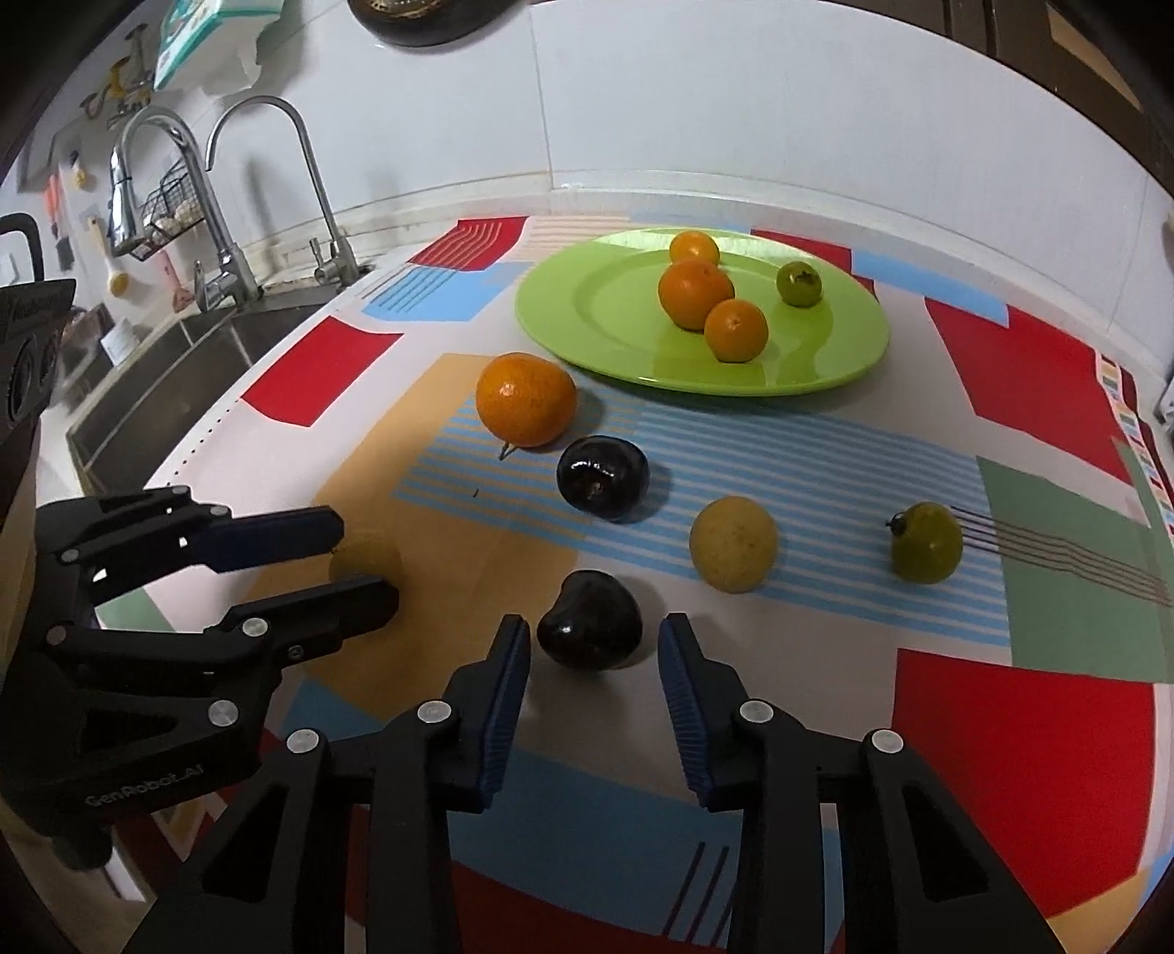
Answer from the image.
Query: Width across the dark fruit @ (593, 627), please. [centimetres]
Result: 2.4
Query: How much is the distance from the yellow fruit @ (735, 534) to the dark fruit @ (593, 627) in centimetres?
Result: 4.8
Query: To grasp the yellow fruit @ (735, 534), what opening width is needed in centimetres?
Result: 2.6
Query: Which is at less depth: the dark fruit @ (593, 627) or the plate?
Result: dark fruit
